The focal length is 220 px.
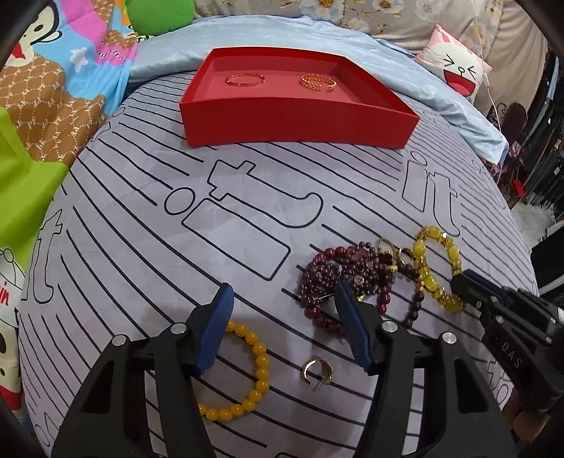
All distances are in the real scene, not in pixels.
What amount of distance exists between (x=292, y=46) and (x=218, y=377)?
1.769 ft

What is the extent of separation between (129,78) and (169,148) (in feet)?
0.94

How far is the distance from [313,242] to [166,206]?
0.371ft

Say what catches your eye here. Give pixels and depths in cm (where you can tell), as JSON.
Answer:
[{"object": "gold ear cuff", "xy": [316, 373], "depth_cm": 10.4}, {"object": "cartoon quilt", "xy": [53, 70]}, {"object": "yellow bead bracelet", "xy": [247, 370]}, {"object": "red tray", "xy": [300, 122], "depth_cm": 17.9}, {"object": "pink face pillow", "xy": [455, 67]}, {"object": "light blue blanket", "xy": [423, 70], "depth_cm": 59.9}]

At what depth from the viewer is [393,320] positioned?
124 millimetres

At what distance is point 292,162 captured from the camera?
7.25 inches

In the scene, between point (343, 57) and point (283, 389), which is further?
point (343, 57)

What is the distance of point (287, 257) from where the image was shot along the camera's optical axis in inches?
5.50

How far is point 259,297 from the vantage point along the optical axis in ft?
0.41

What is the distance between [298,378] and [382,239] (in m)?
0.12

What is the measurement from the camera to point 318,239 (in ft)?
0.49

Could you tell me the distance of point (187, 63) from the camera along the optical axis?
27.6 centimetres

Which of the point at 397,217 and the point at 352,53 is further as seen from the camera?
the point at 352,53

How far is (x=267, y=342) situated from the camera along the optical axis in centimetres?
11.2

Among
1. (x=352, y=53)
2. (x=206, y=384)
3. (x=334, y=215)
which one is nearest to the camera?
(x=206, y=384)

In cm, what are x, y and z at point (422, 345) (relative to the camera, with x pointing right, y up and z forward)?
(5.4, -4.5, 6.1)

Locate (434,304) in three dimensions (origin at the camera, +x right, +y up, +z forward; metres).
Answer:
(0.118, -0.059, 0.131)

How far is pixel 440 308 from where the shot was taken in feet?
0.42
